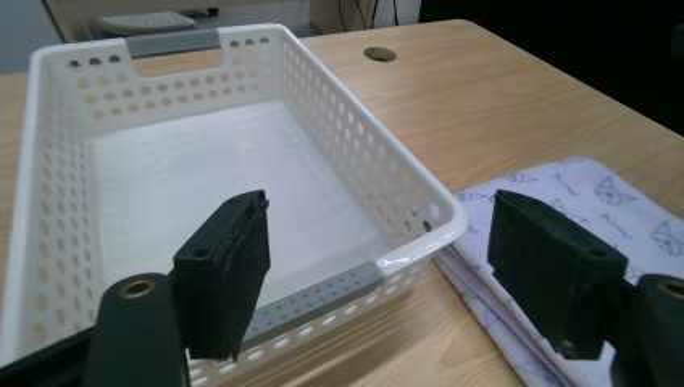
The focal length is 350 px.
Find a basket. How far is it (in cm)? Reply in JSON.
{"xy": [145, 147], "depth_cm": 32.4}
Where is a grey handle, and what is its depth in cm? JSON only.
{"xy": [155, 44], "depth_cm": 31.0}
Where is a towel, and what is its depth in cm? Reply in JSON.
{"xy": [576, 184], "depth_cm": 30.8}
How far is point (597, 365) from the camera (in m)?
0.19
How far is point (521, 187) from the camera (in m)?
0.30
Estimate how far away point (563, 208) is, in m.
0.29
